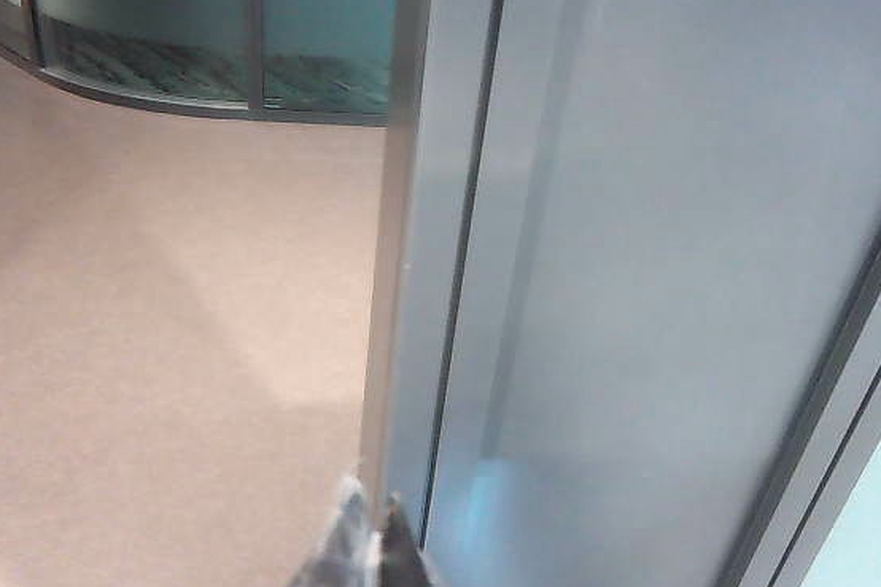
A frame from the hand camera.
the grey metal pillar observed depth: 35.6 cm
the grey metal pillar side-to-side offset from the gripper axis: Right: 11.8 cm
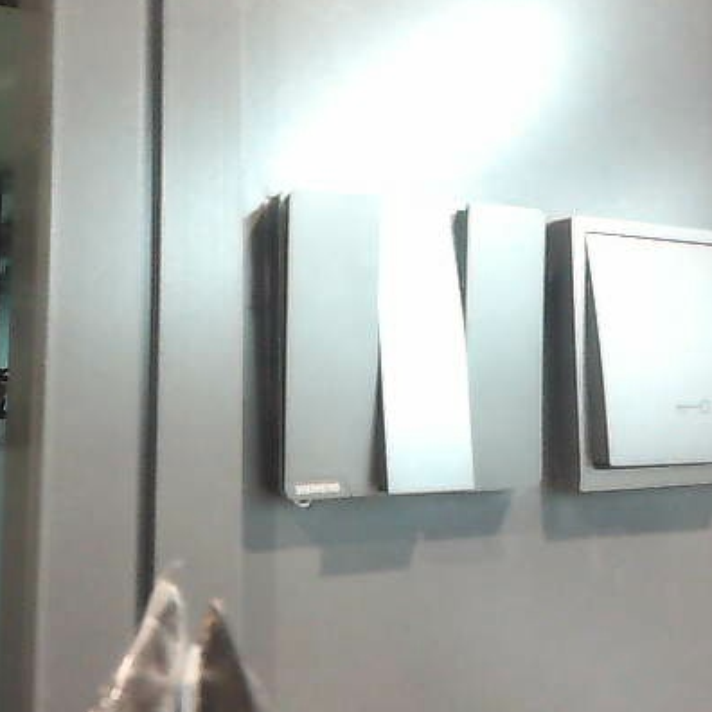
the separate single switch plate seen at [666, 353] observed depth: 27.4 cm
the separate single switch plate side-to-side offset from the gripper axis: Right: 14.1 cm
